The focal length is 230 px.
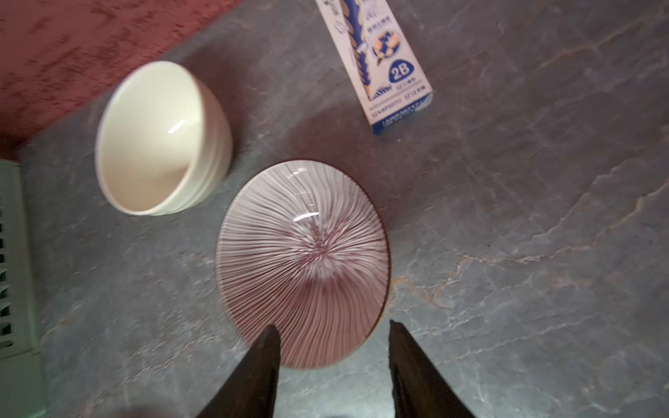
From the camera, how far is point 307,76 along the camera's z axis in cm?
21.6

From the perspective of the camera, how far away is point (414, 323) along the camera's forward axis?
0.168m

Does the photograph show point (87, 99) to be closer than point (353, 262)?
No

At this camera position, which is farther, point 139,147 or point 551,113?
point 139,147

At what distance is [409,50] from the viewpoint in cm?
17.3

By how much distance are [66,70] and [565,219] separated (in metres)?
0.545

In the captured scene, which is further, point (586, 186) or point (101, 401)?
point (101, 401)

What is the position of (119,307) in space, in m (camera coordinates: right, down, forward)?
(-0.233, 0.106, 0.259)

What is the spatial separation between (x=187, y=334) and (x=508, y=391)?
26.4 centimetres

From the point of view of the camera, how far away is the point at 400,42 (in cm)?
17.5

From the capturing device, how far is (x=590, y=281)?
0.141 meters

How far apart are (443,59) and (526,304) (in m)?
0.171

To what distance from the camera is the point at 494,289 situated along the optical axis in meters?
0.155

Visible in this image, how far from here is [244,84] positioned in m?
0.238

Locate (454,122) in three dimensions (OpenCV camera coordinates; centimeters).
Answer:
(9.2, -5.7, 17.3)

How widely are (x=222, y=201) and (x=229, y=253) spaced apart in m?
0.087

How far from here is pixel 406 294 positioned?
0.565 ft

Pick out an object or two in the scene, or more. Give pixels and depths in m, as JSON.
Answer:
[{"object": "white-and-blue pencil carton", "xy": [384, 61], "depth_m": 0.178}]
